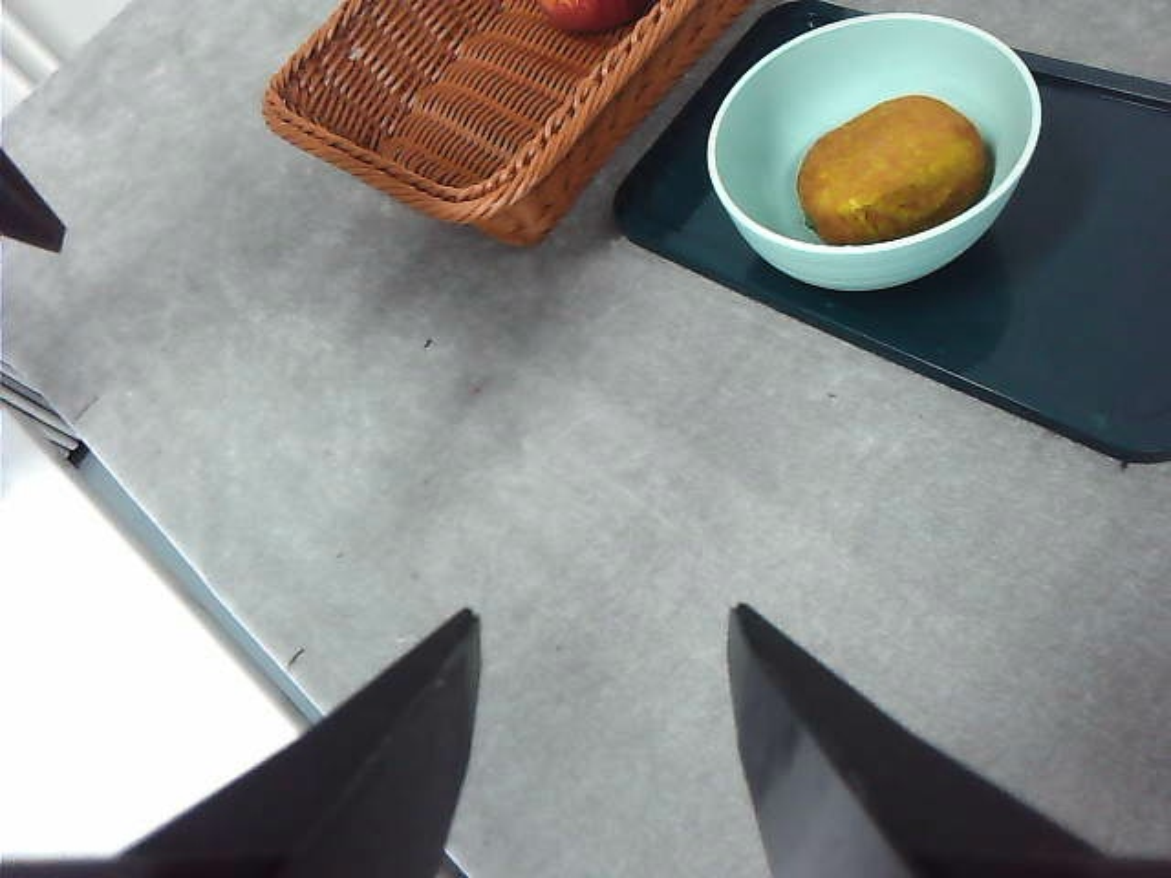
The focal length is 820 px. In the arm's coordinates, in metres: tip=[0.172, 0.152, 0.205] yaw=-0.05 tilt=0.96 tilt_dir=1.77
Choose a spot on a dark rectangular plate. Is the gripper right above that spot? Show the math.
Dark rectangular plate: at (1025, 330)
Spot straight below the gripper: (785, 803)
Error right in the picture ≈ 0.110 m
Error up in the picture ≈ 0.163 m
Picture right, in the arm's axes = (cos(yaw), sin(yaw)) = (cos(-0.05), sin(-0.05)) = (0.999, -0.050)
Picture up, in the arm's axes = (-sin(yaw), cos(yaw)) = (0.050, 0.999)
Move = error right · picture right + error up · picture up = 0.110 · (0.999, -0.050) + 0.163 · (0.050, 0.999) = (0.118, 0.157) m
New position = tip + move = (0.172, 0.152) + (0.118, 0.157) = (0.290, 0.309) m
Length of the move = √(0.118² + 0.157²) = 0.196 m
Lined up (within 0.02 m)? 0.196 ≥ 0.02, so no
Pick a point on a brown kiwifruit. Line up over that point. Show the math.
Brown kiwifruit: at (893, 169)
Spot straight below the gripper: (785, 803)
Error right in the picture ≈ 0.072 m
Error up in the picture ≈ 0.213 m
Picture right, in the arm's axes = (cos(yaw), sin(yaw)) = (cos(-0.05), sin(-0.05)) = (0.999, -0.050)
Picture up, in the arm's axes = (-sin(yaw), cos(yaw)) = (0.050, 0.999)
Move = error right · picture right + error up · picture up = 0.072 · (0.999, -0.050) + 0.213 · (0.050, 0.999) = (0.083, 0.209) m
New position = tip + move = (0.172, 0.152) + (0.083, 0.209) = (0.255, 0.361) m
Length of the move = √(0.083² + 0.209²) = 0.225 m
Lined up before the move (within 0.02 m)? 0.225 ≥ 0.02, so no
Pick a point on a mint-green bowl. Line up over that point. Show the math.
Mint-green bowl: at (787, 83)
Spot straight below the gripper: (785, 803)
Error right in the picture ≈ 0.039 m
Error up in the picture ≈ 0.273 m
Picture right, in the arm's axes = (cos(yaw), sin(yaw)) = (cos(-0.05), sin(-0.05)) = (0.999, -0.050)
Picture up, in the arm's axes = (-sin(yaw), cos(yaw)) = (0.050, 0.999)
Move = error right · picture right + error up · picture up = 0.039 · (0.999, -0.050) + 0.273 · (0.050, 0.999) = (0.053, 0.271) m
New position = tip + move = (0.172, 0.152) + (0.053, 0.271) = (0.225, 0.423) m
Length of the move = √(0.053² + 0.271²) = 0.276 m
Lined up before the move (within 0.02 m)? 0.276 ≥ 0.02, so no
